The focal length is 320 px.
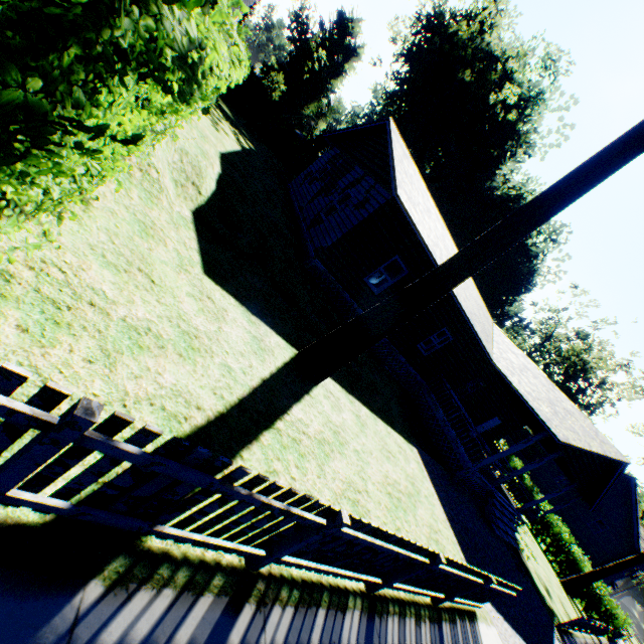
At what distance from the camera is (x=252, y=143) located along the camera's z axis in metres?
17.9

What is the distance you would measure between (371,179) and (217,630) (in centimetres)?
1347

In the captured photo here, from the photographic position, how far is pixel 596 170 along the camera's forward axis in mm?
6164

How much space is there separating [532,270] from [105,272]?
185ft

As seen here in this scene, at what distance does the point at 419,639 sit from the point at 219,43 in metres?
7.90

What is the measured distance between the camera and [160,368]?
13.4ft

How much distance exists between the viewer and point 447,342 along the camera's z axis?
52.5ft

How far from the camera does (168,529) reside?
2713 mm

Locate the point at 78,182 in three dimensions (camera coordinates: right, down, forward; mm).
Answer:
(-2055, -1178, 2723)

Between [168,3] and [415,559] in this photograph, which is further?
[415,559]

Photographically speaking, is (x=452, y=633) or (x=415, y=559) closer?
(x=415, y=559)

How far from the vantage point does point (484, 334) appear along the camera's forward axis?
16.1 metres

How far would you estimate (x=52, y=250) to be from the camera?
378 centimetres

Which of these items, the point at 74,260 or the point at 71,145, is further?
the point at 74,260

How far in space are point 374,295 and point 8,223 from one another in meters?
12.2

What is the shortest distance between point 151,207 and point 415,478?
1012 centimetres

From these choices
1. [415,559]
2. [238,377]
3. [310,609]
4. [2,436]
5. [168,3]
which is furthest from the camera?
[238,377]

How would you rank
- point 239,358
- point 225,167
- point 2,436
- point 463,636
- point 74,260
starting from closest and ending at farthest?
point 2,436 → point 74,260 → point 239,358 → point 463,636 → point 225,167

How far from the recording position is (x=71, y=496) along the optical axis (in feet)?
7.33

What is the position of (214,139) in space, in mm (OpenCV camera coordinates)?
(-3469, -5911, 10422)

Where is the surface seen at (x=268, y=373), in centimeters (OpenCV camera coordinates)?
(-105, 101, 625)

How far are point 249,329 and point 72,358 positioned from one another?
3.60m

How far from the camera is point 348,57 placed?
203 ft
